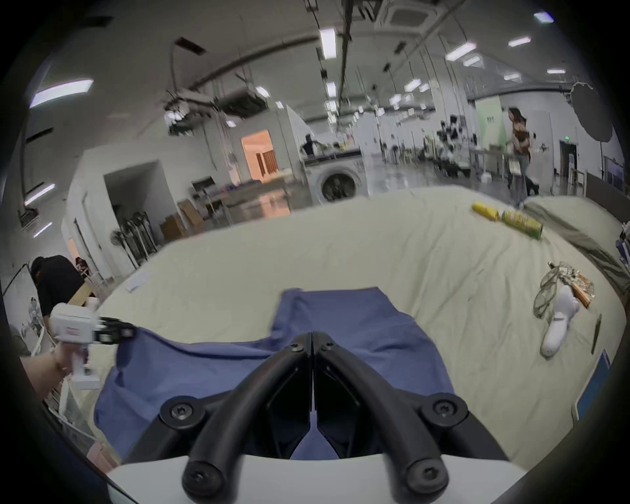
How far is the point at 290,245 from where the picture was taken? Its depth is about 23.6 inches.
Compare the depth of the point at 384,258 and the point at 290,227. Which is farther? The point at 290,227, it's more distant.
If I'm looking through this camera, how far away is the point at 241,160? That's 241.5 inches.
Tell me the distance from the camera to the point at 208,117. 178.9 inches.
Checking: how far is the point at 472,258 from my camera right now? It's about 13.1 inches away.
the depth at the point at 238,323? Close to 13.4 inches.
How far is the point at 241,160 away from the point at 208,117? Around 82.8 inches.
